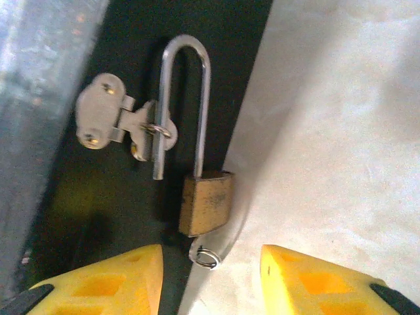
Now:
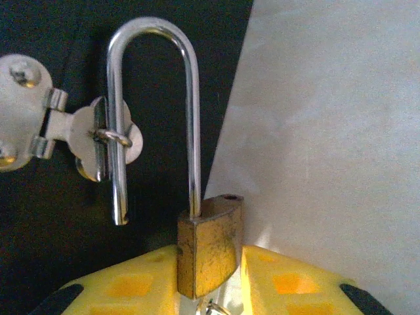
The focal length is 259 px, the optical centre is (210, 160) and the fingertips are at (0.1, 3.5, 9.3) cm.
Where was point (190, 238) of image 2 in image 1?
[192, 191]
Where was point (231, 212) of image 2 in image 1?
[223, 179]
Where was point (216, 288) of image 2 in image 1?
[206, 233]
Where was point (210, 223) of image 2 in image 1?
[207, 182]
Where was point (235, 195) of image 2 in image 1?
[231, 171]
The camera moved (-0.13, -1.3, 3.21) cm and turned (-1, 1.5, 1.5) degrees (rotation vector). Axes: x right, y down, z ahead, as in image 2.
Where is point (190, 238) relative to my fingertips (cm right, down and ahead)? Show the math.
Match in image 1: (192, 191)
Lens distortion: small
Without the rotation = (192, 191) rotated by (1, -1.5, -1.5) degrees = (186, 187)
Parallax in y = 187 − 238 = -51 px
Pixels from centre = 187 − 160 = 27 px
Depth = (focal length × move down − pixels from centre × move ahead) / parallax = (259 × (-1.3) − 27 × 3.21) / (-51) = (-336.7 − 86.67) / (-51) = -423.37 / (-51) = 8.3 cm
Right of the camera = (x − centre x) × depth / focal length = (190 − 210) × 8.3 / 259 = -0.6 cm
Down from the camera = (y − centre y) × depth / focal length = (238 − 160) × 8.3 / 259 = 2.5 cm
From the fingertips = (right, down, depth) − fingertips = (-0.6, 2.5, 8.3) − (0.1, 3.5, 9.3) = (-0.7, -1.0, -1.0) cm
Between the fingers? maybe
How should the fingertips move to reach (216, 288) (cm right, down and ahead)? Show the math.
Match in image 1: (206, 233)
Lens distortion: small
Without the rotation = (206, 233) rotated by (1, -1.5, -1.5) degrees = (201, 228)
Parallax in y = 228 − 288 = -60 px
Pixels from centre = 228 − 160 = 68 px
Depth = (focal length × move down − pixels from centre × move ahead) / parallax = (259 × (-1.3) − 68 × 3.21) / (-60) = (-336.7 − 218.28) / (-60) = -554.98 / (-60) = 9.2 cm
Right of the camera = (x − centre x) × depth / focal length = (216 − 210) × 9.2 / 259 = 0.2 cm
Down from the camera = (y − centre y) × depth / focal length = (288 − 160) × 9.2 / 259 = 4.5 cm
From the fingertips = (right, down, depth) − fingertips = (0.2, 4.5, 9.2) − (0.1, 3.5, 9.3) = (0.1, 1.0, -0.1) cm
Between the fingers? yes
